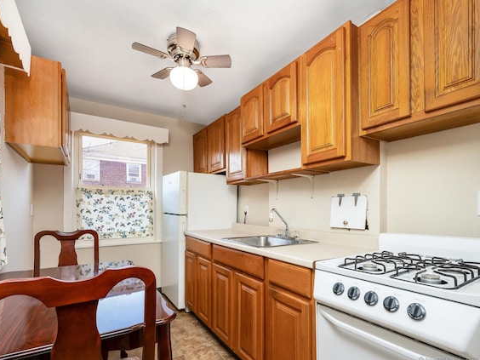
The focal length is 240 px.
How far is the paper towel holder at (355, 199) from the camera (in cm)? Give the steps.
Opposite edges: (336, 196), (360, 195)
True size ≈ 17.9 cm
Size in pixels = √((360 − 336)² + (196 − 195)²) = 24 px
Distance from the camera = focal length × true size / size in pixels = 240 × 17.9 / 24 = 179.0 cm
